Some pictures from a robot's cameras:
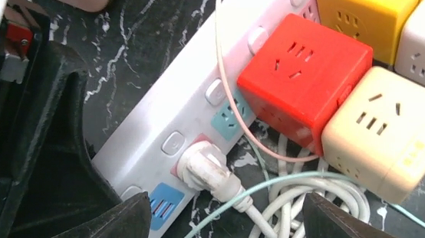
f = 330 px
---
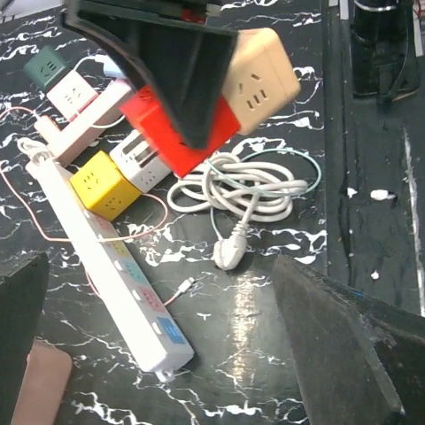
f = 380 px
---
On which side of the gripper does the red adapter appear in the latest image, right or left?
left

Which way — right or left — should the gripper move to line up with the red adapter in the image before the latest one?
right

